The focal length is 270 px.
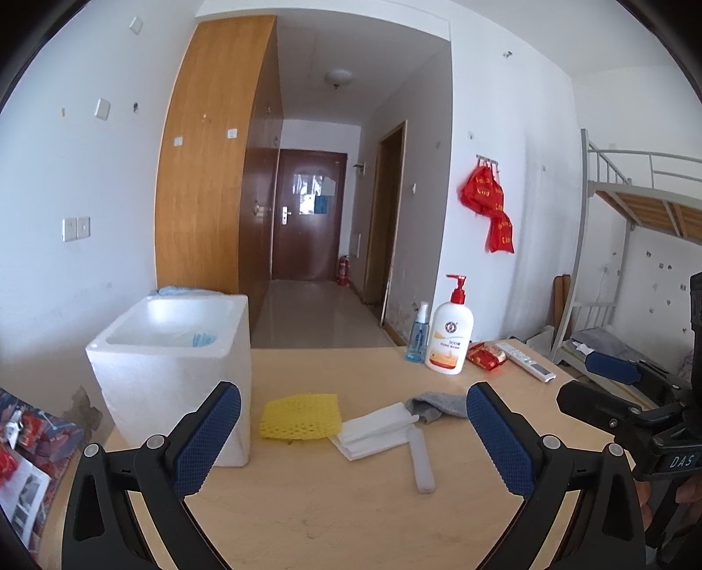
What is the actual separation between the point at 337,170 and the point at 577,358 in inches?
148.76

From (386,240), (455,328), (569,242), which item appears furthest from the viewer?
(386,240)

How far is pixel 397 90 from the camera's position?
2166 millimetres

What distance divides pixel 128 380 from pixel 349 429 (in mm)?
279

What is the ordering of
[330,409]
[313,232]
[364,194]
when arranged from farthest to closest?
[313,232]
[364,194]
[330,409]

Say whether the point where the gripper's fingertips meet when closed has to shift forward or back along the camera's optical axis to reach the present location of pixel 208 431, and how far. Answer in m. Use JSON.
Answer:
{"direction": "back", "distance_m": 0.054}

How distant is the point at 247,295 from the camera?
1.895m

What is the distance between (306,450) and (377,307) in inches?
109.43

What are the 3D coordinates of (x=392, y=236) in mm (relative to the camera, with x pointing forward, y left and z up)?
(2612, -396, 688)

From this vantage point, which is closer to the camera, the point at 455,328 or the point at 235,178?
the point at 455,328

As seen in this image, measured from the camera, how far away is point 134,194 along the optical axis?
0.993 metres

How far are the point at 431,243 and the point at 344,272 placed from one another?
7.702 feet

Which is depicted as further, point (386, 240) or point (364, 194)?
point (364, 194)

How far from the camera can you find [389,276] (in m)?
2.526

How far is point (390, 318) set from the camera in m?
2.511

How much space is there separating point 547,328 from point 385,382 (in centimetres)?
231.0

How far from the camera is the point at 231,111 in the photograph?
118.5 cm

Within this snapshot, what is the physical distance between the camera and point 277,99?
2140 millimetres

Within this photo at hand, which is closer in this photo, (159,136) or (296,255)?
(159,136)

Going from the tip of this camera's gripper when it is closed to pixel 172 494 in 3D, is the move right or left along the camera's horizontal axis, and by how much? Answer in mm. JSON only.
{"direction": "left", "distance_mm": 44}

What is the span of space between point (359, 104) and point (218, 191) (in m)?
2.445

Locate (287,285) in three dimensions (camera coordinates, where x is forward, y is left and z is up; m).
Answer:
(3.830, 0.946, 0.284)

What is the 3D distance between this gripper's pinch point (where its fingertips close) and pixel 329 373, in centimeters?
37.6

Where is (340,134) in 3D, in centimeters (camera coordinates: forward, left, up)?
(352.1, 18.1, 260.1)

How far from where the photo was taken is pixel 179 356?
201 mm

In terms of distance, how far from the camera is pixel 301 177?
142.69 inches

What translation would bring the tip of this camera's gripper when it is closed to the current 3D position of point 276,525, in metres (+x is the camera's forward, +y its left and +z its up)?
(0.066, 0.077, -0.187)
